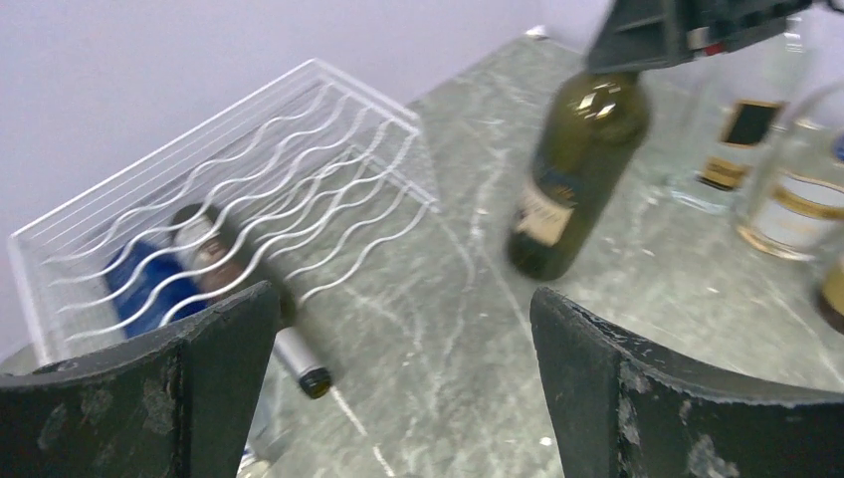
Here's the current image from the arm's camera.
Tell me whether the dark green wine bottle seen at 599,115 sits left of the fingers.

nope

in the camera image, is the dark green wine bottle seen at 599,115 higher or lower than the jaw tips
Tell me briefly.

The dark green wine bottle seen at 599,115 is higher in the camera image.

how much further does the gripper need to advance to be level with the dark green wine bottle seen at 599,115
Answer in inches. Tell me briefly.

The dark green wine bottle seen at 599,115: 6.4 inches.

